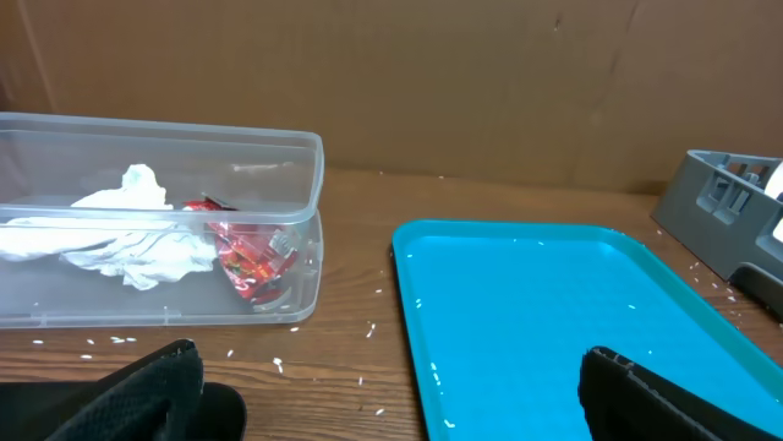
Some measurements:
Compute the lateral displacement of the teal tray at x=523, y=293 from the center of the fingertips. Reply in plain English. About 12.8 centimetres to the right.
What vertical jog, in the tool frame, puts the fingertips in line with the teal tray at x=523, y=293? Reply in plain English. It's 16.2 centimetres down in the gripper's frame.
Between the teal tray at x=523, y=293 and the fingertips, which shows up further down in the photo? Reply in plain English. The fingertips are further down in the photo.
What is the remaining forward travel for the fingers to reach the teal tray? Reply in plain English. The teal tray is 24.8 centimetres ahead.
